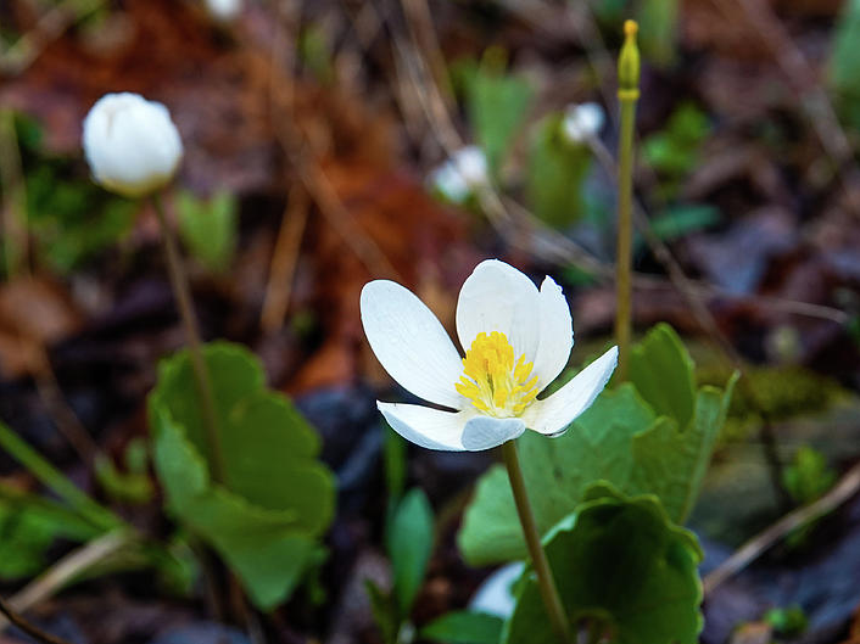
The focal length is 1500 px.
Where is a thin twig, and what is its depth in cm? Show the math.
Pixel: (704, 322)
Edges: (595, 139), (788, 504)
Span in the image = sqrt((788 - 595)^2 + (504 - 139)^2) = 413 px
Real span: about 8.7 cm
Distance = focal length * real span / span in the image = 1500 * 8.7 / 413 = 31.6 cm
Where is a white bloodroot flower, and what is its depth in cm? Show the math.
Pixel: (489, 367)
Edges: (372, 347), (608, 376)
Span in the image = sqrt((608 - 372)^2 + (376 - 347)^2) = 238 px
Real span: about 4.0 cm
Distance = focal length * real span / span in the image = 1500 * 4.0 / 238 = 25.2 cm
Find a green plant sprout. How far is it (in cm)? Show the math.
Pixel: (626, 188)
Edges: (619, 382), (629, 20)
Span in the image = sqrt((629 - 619)^2 + (382 - 20)^2) = 362 px
Real span: about 6.5 cm
Distance = focal length * real span / span in the image = 1500 * 6.5 / 362 = 26.9 cm
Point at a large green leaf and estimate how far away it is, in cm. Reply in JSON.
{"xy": [620, 621], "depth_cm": 26.6}
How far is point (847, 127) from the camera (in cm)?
46.8
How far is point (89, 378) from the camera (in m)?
0.447
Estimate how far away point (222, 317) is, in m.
0.457
